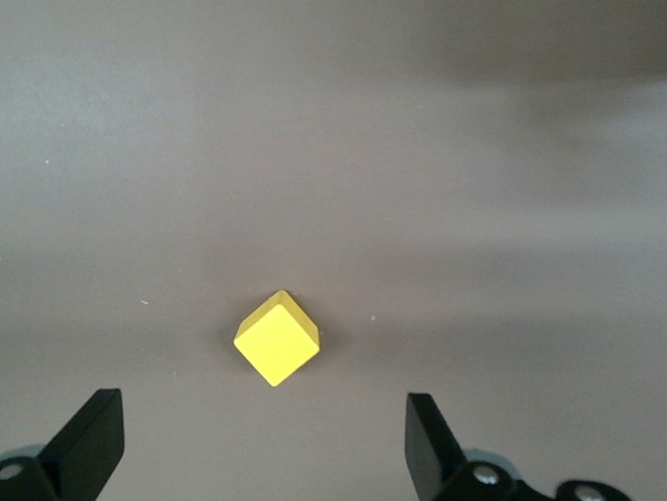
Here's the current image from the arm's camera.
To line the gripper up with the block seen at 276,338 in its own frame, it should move 0.5 centimeters to the left and 4.6 centimeters down.
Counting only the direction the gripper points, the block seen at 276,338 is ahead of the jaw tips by 19.6 centimeters.
